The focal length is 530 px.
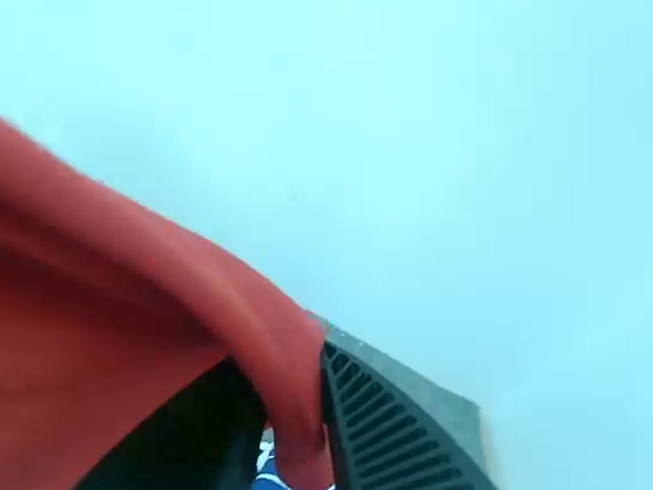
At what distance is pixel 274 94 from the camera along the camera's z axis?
0.529 m

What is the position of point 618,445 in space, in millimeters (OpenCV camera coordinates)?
(320, 220, 570)

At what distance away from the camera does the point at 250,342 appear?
11.7 centimetres

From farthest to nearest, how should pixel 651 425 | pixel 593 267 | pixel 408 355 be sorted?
pixel 408 355
pixel 593 267
pixel 651 425

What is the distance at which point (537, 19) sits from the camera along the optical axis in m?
0.473

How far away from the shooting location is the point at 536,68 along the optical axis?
1.633 feet

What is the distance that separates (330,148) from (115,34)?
0.228 m

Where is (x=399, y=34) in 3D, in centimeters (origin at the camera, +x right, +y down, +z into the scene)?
(6.7, -19.1, 48.7)

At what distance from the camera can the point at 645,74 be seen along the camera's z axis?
0.494 m

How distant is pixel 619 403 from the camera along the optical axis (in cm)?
59.8

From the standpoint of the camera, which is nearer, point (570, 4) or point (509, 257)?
point (570, 4)

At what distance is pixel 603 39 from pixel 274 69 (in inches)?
11.87

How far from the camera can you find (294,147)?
0.561 m

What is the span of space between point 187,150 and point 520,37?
1.143ft

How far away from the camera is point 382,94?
52.1 centimetres

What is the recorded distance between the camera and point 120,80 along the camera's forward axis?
1.738ft

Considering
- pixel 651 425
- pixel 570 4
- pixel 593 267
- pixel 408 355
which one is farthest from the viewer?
pixel 408 355

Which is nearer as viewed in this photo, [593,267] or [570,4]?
[570,4]

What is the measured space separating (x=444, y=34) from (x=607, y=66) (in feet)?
0.510

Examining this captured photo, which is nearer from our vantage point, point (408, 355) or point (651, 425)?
point (651, 425)

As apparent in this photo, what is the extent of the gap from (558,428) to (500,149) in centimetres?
35.3

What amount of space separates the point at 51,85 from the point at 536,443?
683mm

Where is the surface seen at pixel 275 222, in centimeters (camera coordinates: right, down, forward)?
(-6.0, -2.6, 61.8)
